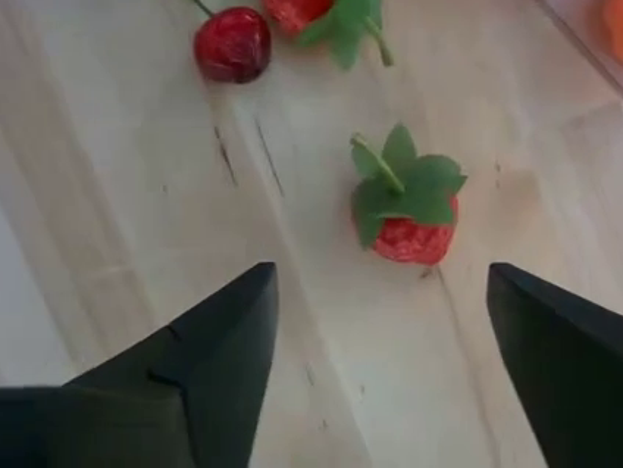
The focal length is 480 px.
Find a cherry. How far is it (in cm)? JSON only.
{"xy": [232, 46], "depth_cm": 13.0}
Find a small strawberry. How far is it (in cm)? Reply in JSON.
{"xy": [407, 218], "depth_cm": 13.0}
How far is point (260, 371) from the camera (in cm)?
8.6
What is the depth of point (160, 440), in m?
0.049
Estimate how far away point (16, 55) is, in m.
0.135
